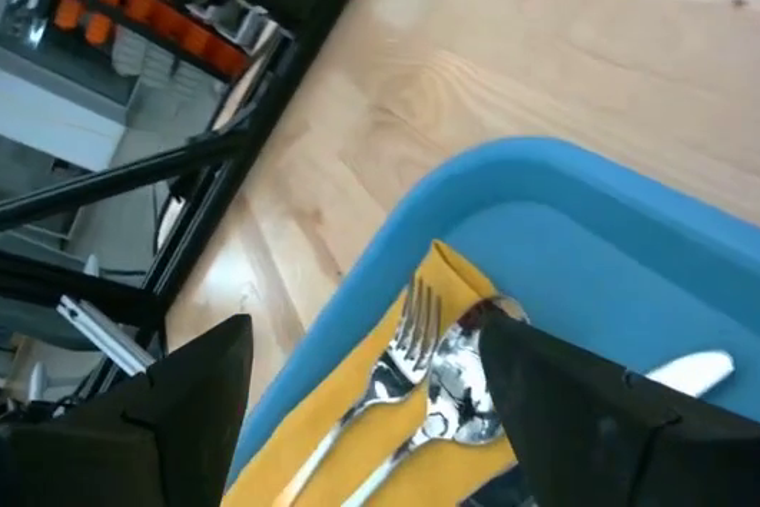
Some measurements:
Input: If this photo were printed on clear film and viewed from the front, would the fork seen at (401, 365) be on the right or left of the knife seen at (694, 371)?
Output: left
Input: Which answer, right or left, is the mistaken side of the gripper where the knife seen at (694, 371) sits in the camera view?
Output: left
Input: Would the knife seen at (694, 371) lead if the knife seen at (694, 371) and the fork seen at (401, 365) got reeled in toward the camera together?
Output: yes
